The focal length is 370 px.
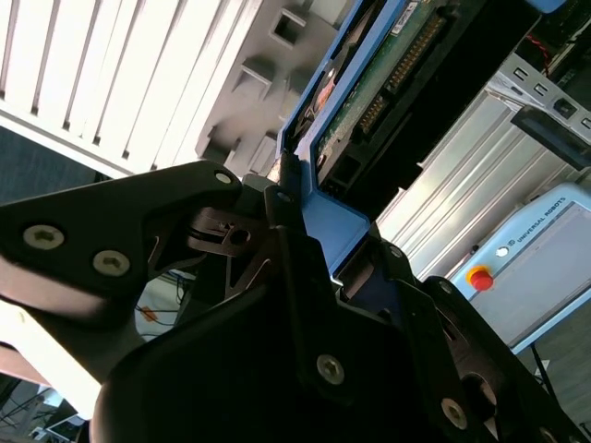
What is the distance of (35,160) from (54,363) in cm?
162.6

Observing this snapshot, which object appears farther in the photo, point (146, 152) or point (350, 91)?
point (146, 152)

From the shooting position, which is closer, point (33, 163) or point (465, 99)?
point (465, 99)

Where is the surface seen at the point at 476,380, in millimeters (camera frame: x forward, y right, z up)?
(101, 51, -45)

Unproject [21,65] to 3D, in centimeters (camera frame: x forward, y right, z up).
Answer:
(43.1, -32.5, 18.4)

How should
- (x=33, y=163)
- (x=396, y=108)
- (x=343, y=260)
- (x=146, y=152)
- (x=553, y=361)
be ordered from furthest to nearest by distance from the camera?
(x=553, y=361) → (x=33, y=163) → (x=146, y=152) → (x=343, y=260) → (x=396, y=108)

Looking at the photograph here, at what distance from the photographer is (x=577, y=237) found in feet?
1.701

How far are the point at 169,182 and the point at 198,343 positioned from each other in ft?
0.154

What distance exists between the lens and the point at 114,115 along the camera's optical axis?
46.2cm

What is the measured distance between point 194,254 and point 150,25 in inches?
15.85

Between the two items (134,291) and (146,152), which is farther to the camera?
(146,152)

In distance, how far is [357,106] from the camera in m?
0.130

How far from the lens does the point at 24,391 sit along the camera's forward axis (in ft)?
6.072

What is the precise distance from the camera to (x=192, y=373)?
0.198 ft

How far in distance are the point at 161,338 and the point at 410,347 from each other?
2.10 inches

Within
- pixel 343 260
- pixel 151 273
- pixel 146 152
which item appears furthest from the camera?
pixel 146 152

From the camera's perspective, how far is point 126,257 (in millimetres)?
71

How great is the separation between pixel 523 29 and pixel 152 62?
421mm

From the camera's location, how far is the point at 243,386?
62 mm

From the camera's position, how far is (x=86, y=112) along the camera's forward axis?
1.508 ft

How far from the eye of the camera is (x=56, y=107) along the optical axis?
457mm

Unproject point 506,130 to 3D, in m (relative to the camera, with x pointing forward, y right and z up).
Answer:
(0.465, 0.272, 0.114)

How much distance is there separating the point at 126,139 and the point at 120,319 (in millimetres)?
469
